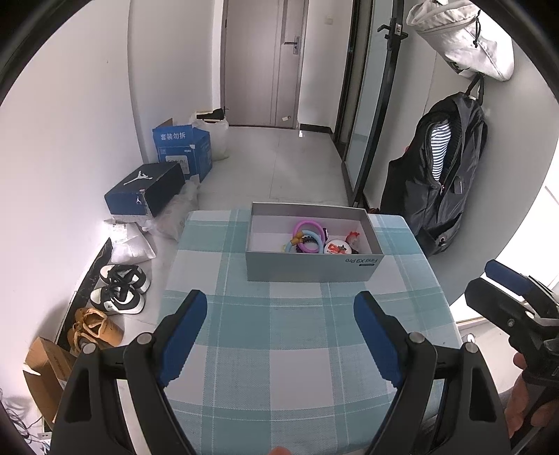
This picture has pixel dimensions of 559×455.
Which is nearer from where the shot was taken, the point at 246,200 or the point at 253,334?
the point at 253,334

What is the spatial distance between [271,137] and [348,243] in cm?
183.8

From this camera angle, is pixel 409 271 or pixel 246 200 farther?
pixel 246 200

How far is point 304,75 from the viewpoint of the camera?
1.707 m

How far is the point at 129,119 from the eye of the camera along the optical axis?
0.754 m

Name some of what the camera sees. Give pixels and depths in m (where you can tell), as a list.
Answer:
- light blue ring (292, 247)
- open grey box (311, 270): 0.275 m
- checked tablecloth (307, 336): 0.242 m
- purple ring (321, 231)

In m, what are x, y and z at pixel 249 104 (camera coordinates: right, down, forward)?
(-0.313, -1.445, 1.973)

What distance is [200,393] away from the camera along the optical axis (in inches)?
7.04

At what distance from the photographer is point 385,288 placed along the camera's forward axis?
0.293m

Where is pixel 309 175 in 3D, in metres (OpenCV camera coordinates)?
(0.200, -0.427, 1.393)

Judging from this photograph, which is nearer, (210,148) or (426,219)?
(426,219)

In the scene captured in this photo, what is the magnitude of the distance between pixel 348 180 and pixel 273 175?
0.482 m

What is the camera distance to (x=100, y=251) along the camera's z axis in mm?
711

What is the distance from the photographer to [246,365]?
211mm

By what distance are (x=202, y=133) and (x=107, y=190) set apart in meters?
0.685

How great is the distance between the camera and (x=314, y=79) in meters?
1.727

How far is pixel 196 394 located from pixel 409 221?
532mm

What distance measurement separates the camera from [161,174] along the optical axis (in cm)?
81.9
